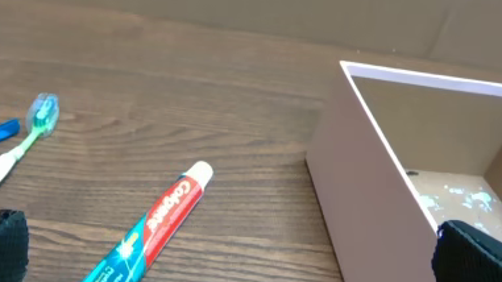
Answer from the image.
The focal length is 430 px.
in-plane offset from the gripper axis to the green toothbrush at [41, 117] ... left by 15.3 cm, down by 10.5 cm
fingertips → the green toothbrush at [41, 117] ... 29.5 cm
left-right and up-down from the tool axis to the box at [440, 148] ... right by 19.4 cm, down by 15.3 cm
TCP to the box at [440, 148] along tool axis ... 25.6 cm
